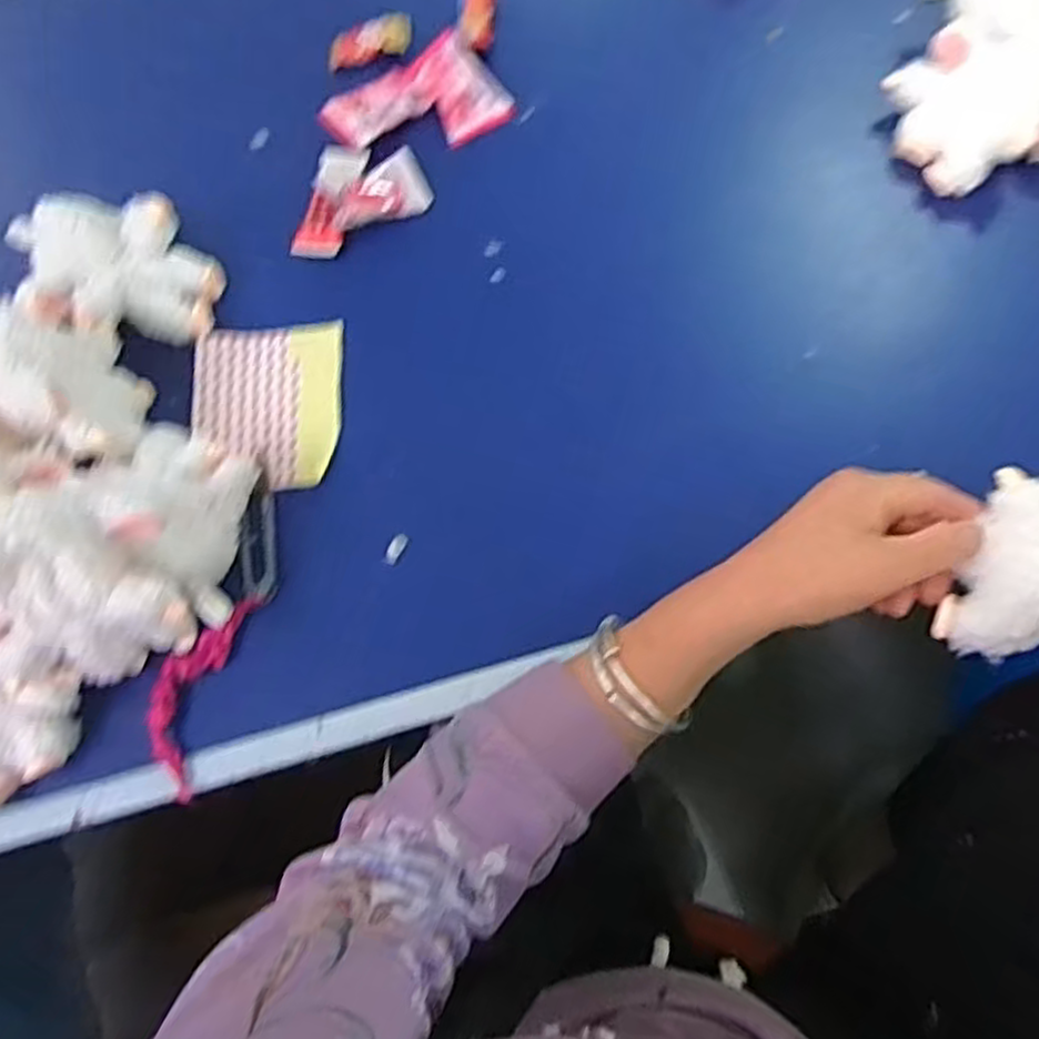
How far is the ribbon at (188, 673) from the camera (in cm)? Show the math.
Edge pixels: (253, 597), (177, 801)
Physical span ~ 12.8 cm
Span in the image = sqrt((253 - 177)**2 + (801 - 597)**2) = 218 px
Focal length ~ 820 px
Depth = focal length * physical span / span in the image = 820 * 12.8 / 218 = 48.1 cm
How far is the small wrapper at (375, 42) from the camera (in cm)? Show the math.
Edge pixels: (328, 53), (412, 29)
Physical span ~ 7.2 cm
Span in the image = sqrt((412 - 328)**2 + (53 - 29)**2) = 87 px
Depth = focal length * physical span / span in the image = 820 * 7.2 / 87 = 67.9 cm
